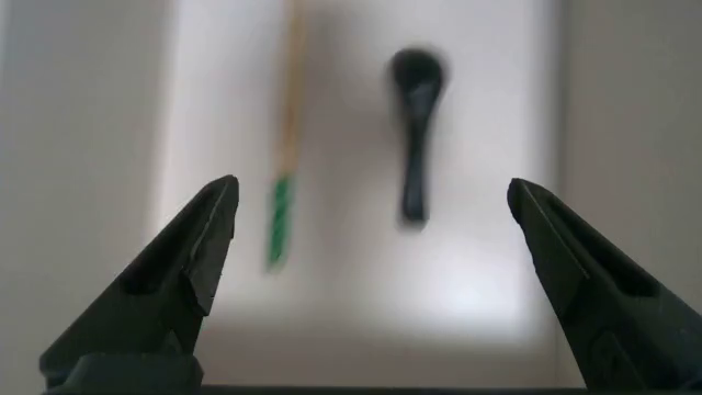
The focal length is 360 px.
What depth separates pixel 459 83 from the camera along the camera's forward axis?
29.8 centimetres

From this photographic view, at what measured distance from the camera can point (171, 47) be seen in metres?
0.295

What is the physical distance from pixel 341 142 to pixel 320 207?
5.8cm

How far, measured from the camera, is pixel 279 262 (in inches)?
11.59

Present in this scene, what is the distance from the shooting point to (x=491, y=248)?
0.286 meters

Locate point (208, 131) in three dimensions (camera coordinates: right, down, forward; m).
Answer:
(-0.119, -0.056, 0.302)

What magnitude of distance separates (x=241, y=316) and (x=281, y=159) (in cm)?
13.4

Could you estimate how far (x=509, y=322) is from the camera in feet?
0.940

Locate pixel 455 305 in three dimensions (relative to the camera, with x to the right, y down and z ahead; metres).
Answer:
(0.086, 0.088, 0.287)

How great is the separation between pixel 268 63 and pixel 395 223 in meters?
0.172

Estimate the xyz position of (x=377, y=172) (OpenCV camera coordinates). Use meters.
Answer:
(0.024, -0.020, 0.296)

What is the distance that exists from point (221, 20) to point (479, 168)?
247mm

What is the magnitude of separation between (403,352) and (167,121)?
0.906 feet

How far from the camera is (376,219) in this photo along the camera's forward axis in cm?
29.3

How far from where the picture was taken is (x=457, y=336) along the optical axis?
0.946 ft

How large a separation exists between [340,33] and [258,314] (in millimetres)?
245

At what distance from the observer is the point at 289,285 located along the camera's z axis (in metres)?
0.294

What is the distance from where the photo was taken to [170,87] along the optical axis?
0.302 metres
